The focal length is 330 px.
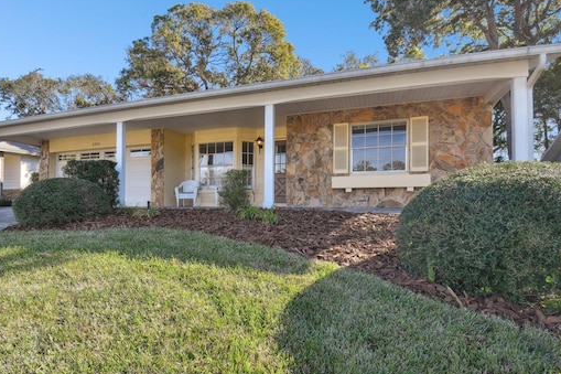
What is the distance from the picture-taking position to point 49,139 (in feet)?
38.6

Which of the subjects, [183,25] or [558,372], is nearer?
[558,372]

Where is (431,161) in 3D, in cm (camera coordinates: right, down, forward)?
(351, -58, 814)

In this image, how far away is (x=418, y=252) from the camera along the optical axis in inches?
122

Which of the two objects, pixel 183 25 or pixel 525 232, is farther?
pixel 183 25

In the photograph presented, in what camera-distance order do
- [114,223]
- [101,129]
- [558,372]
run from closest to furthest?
[558,372], [114,223], [101,129]

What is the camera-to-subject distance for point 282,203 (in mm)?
11021

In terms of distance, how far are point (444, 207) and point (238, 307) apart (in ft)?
6.58

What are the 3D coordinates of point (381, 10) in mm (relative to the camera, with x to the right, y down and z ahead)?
(4119, -7273, 14429)

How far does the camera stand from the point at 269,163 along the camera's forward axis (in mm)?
7234

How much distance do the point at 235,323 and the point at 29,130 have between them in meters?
10.8

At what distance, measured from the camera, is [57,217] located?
568cm

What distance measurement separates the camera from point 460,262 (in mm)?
2831

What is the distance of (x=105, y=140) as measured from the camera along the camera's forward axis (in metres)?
11.5

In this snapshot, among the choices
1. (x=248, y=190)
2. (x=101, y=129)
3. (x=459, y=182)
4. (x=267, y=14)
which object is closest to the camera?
(x=459, y=182)

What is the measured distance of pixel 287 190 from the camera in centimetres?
911

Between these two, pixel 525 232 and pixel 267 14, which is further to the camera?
pixel 267 14

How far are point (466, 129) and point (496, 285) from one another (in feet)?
20.1

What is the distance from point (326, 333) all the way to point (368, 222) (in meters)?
3.62

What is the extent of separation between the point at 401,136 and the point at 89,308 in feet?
25.7

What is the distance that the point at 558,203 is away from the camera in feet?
8.80

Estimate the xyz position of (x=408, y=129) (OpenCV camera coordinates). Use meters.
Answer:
(3.03, -1.36, 8.29)

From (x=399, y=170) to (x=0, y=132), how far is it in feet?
38.3
